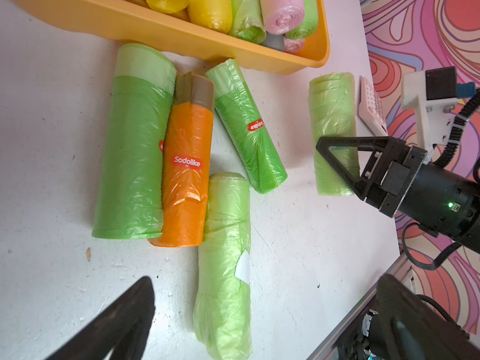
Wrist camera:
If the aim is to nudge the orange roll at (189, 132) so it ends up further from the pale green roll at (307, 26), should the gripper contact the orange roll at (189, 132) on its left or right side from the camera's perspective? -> right
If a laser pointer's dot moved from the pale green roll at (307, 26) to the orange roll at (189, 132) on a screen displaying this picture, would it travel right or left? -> left
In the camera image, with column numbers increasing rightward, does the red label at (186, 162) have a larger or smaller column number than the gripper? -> smaller
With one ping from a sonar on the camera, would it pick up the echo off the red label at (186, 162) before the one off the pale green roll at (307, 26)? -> yes
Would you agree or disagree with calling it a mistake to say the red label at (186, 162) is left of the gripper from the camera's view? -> disagree
